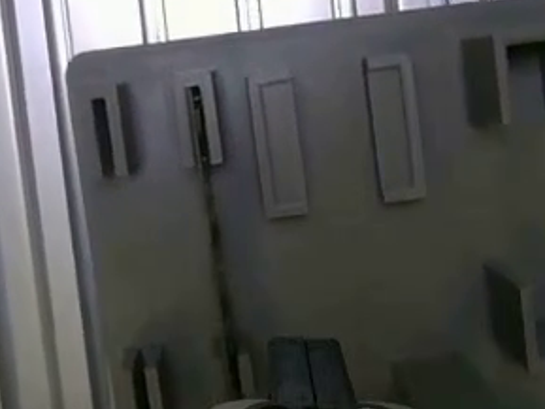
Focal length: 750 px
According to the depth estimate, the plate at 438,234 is 12.2 in from the camera.
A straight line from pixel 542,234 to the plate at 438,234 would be 1.7 in long.
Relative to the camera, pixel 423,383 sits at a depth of 11.8 in.
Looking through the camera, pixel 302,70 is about 11.7 in away.
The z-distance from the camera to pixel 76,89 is 11.6 in.
